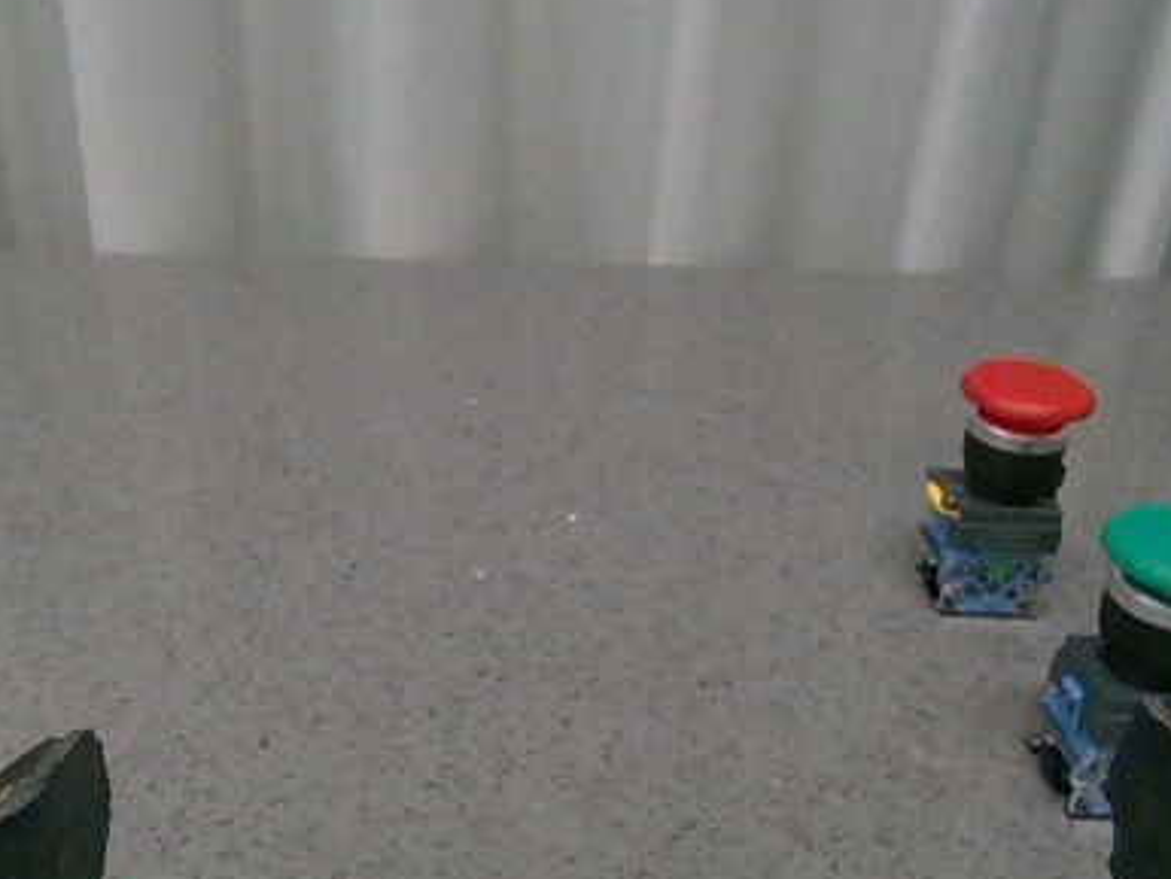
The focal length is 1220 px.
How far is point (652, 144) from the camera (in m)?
0.660
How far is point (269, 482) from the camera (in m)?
0.460
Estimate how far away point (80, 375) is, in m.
0.544
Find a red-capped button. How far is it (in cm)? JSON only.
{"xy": [1029, 396], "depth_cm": 35.2}
